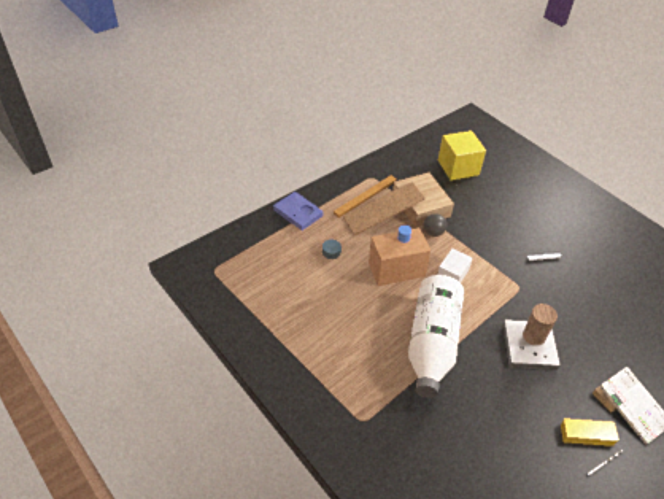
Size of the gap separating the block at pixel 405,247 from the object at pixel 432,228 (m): 0.04
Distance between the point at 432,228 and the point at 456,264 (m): 0.08
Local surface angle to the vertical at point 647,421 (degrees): 79
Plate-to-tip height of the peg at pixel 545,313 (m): 0.06
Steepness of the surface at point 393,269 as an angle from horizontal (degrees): 90
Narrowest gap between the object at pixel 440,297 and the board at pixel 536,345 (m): 0.07
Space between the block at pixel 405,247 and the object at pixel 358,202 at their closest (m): 0.11
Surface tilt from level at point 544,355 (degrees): 1
